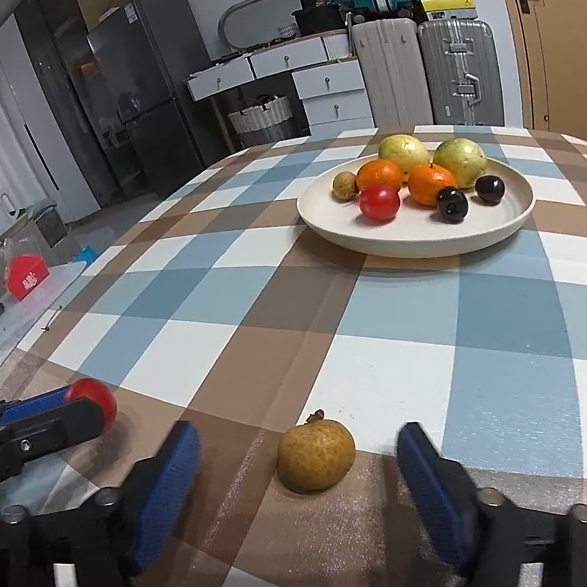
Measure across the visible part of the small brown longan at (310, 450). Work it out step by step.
True size ≈ 2.7 cm
Endpoints: (292, 427), (337, 484)
Size in pixels = √((337 − 292)² + (484 − 427)²) = 73 px
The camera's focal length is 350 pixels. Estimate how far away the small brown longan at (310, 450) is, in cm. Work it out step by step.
Distance from the camera = focal length × true size / size in pixels = 350 × 2.7 / 73 = 12.9 cm
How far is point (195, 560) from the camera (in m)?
0.12
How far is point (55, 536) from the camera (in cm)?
6.0
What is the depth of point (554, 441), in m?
0.11
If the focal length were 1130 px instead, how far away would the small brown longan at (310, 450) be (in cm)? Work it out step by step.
Distance from the camera = focal length × true size / size in pixels = 1130 × 2.7 / 73 = 41.8 cm
